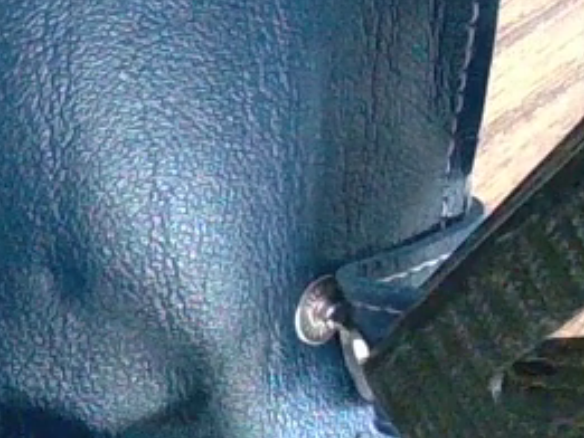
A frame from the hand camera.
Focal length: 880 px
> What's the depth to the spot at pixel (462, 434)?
Roughly 10 cm.
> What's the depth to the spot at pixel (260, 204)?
Roughly 10 cm.
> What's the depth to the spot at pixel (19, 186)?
Roughly 8 cm.
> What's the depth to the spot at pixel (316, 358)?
Roughly 11 cm.
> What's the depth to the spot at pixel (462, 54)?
Roughly 11 cm.
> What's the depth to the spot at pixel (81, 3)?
Roughly 8 cm.
